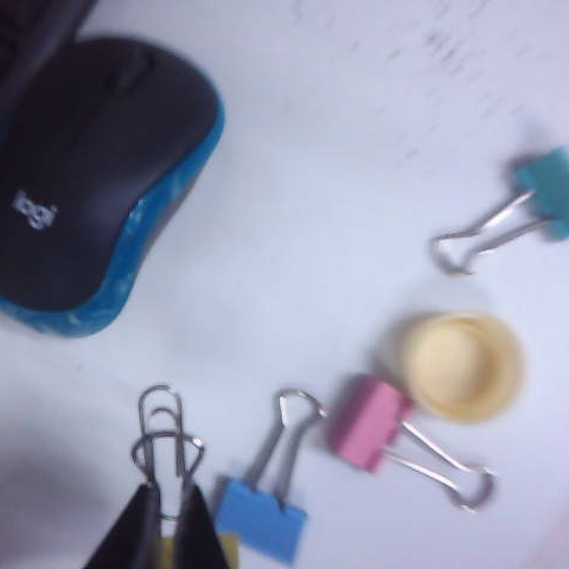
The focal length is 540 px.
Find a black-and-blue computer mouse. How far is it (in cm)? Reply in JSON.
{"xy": [89, 185], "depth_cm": 14.1}
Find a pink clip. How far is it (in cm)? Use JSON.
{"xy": [370, 422], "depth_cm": 15.5}
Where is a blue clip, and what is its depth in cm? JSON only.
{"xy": [261, 517], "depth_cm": 15.7}
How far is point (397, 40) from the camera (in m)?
0.177
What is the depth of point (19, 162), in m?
0.142
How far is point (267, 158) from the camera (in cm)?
17.5
